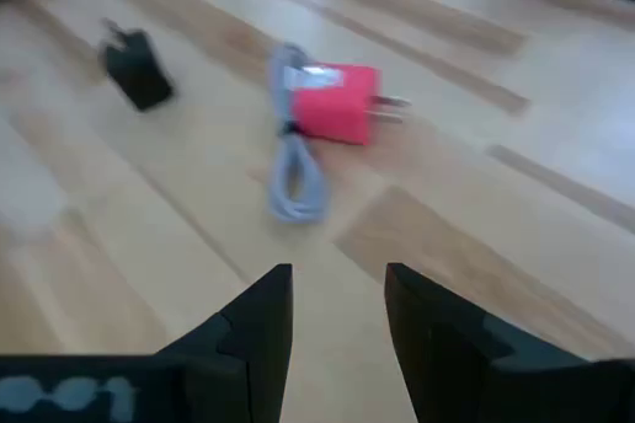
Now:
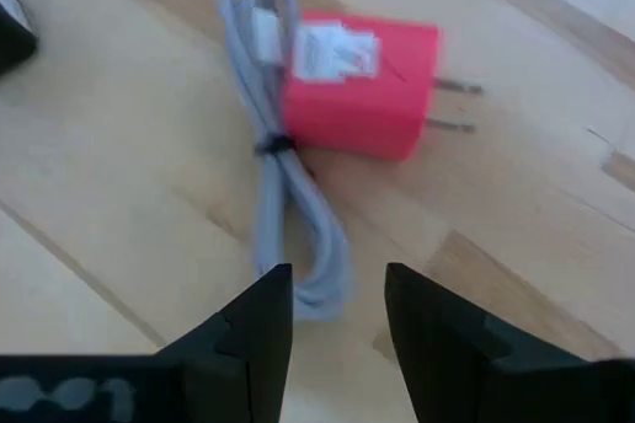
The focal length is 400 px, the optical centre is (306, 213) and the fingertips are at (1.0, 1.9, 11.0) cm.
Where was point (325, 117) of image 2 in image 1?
[315, 109]
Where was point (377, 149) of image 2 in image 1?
[346, 134]
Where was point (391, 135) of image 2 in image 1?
[351, 122]
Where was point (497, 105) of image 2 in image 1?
[420, 116]
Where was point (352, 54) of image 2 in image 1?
[329, 78]
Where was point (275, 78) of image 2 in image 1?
[291, 95]
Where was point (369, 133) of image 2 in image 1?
[339, 119]
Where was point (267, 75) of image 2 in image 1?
[287, 94]
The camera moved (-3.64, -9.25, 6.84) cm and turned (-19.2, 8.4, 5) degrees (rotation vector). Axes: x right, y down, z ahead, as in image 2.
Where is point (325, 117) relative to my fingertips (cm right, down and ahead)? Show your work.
In image 1: (315, 109)
Lens distortion: small
With the camera's turn undone = (315, 109) rotated by (19.2, -8.4, -5) degrees = (235, -54)
Parallax in y = -54 - 117 = -171 px
Pixels from centre = -54 - 213 = -267 px
Depth = (focal length * move down - pixels from centre * move ahead) / parallax = (400 * (-9.25) - (-267) * 6.84) / (-171) = (-3700 - (-1826.28)) / (-171) = -1873.72 / (-171) = 11.0 cm
Right of the camera = (x - centre x) * depth / focal length = (325 - 306) * 11.0 / 400 = 0.5 cm
Down from the camera = (y - centre y) * depth / focal length = (117 - 213) * 11.0 / 400 = -2.6 cm
Offset = (right, down, depth) - fingertips = (0.5, -2.6, 11.0) - (1.0, 1.9, 11.0) = (-0.5, -4.5, 0.0) cm
Would the fingertips close on that exact spot? no
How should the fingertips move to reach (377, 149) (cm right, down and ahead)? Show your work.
In image 1: (346, 134)
Lens distortion: small
With the camera's turn undone = (346, 134) rotated by (19.2, -8.4, -5) degrees = (274, -22)
Parallax in y = -22 - 149 = -171 px
Pixels from centre = -22 - 213 = -235 px
Depth = (focal length * move down - pixels from centre * move ahead) / parallax = (400 * (-9.25) - (-235) * 6.84) / (-171) = (-3700 - (-1607.4)) / (-171) = -2092.6 / (-171) = 12.2 cm
Right of the camera = (x - centre x) * depth / focal length = (377 - 306) * 12.2 / 400 = 2.2 cm
Down from the camera = (y - centre y) * depth / focal length = (149 - 213) * 12.2 / 400 = -2.0 cm
Offset = (right, down, depth) - fingertips = (2.2, -2.0, 12.2) - (1.0, 1.9, 11.0) = (1.2, -3.9, 1.2) cm
Would the fingertips close on that exact spot? no
